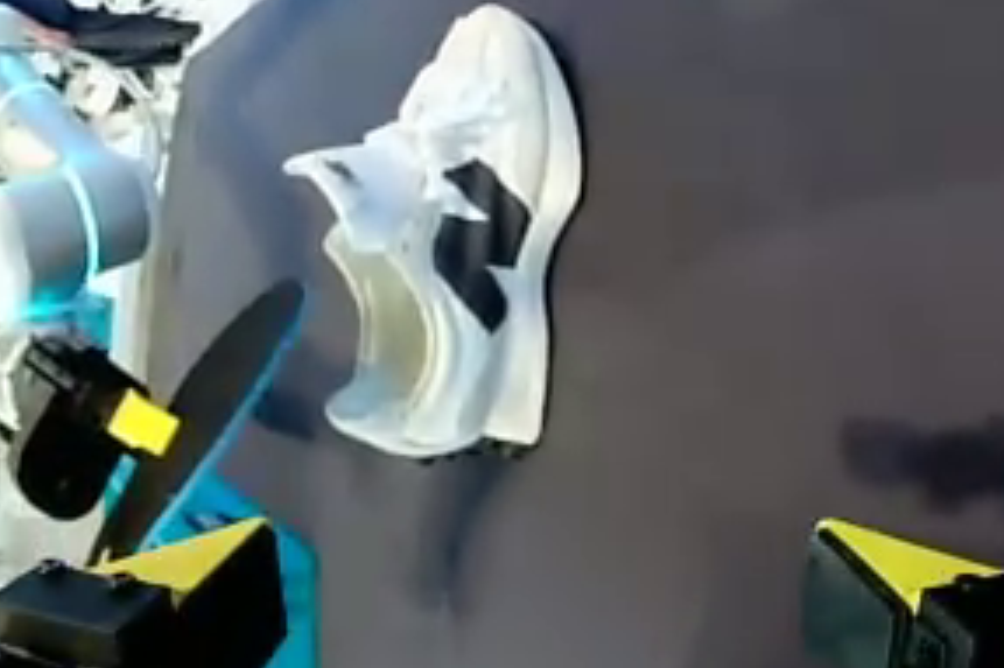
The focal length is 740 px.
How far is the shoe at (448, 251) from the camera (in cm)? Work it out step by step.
True size: about 21.9 cm
Endpoints: (419, 79), (481, 438)
Size in the image = sqrt((481 - 419)^2 + (438 - 79)^2) = 364 px
Distance = focal length * true size / size in the image = 740 * 21.9 / 364 = 44.5 cm
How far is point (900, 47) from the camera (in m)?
0.316
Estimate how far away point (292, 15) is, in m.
0.832
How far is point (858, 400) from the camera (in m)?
0.313
